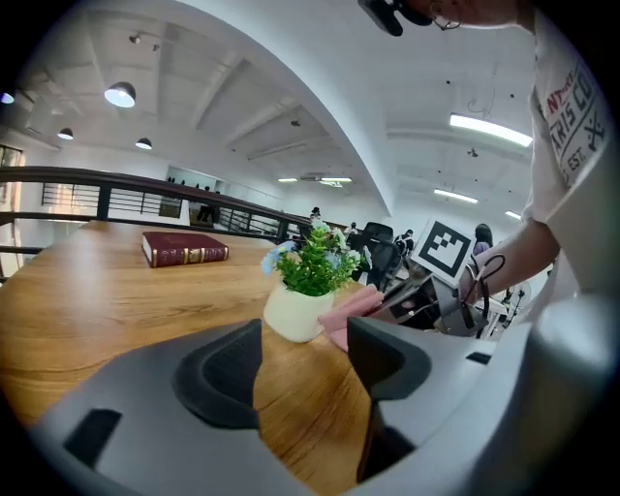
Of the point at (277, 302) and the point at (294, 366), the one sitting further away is the point at (277, 302).
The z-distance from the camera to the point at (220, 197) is seventy-eight centimetres.
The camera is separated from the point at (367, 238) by one hundred forty centimetres.
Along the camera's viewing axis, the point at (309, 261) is twenty-two centimetres out.
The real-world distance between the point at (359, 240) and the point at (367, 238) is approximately eight centimetres.
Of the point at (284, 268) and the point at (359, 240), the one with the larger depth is the point at (359, 240).
